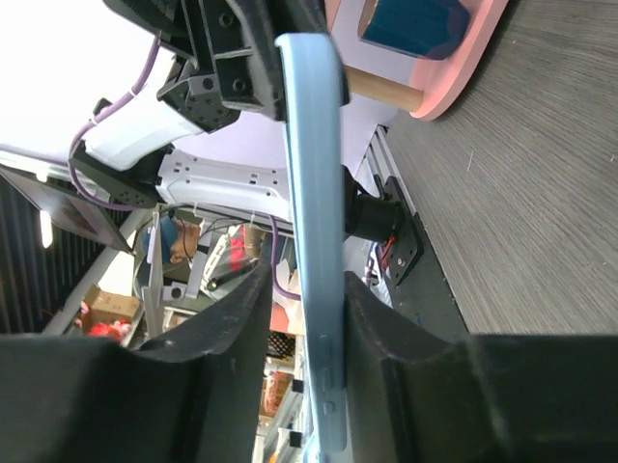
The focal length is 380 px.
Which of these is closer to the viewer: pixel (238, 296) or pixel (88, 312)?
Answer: pixel (238, 296)
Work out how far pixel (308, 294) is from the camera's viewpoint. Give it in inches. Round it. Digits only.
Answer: 4
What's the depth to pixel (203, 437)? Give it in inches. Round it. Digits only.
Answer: 3
